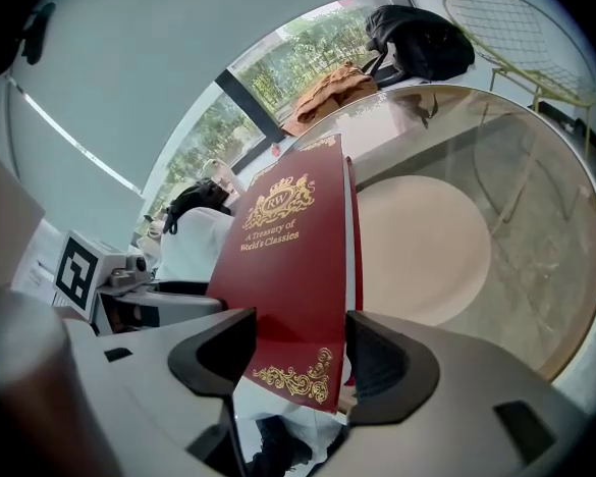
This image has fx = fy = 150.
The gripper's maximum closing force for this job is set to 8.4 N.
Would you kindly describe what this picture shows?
A gripper is holding a dark red book with gold decoration beside a round glass table, with bags and windows in the background.

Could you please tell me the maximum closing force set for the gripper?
The maximum closing force is set to 8.4 N.

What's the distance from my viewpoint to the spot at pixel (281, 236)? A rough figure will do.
0.12 metres.

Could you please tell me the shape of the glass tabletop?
Round

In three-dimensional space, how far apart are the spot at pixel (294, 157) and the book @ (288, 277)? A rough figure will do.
Estimated: 0.13 metres.

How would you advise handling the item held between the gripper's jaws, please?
Please grip it firmly but gently across its thickness so the covers stay closed and unmarked.

